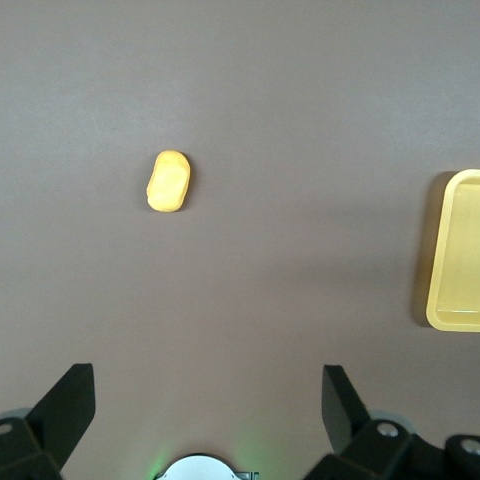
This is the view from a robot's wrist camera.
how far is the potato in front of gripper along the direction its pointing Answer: Approximately 409 millimetres.
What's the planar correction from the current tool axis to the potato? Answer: 80 millimetres left and 116 millimetres up should do it.
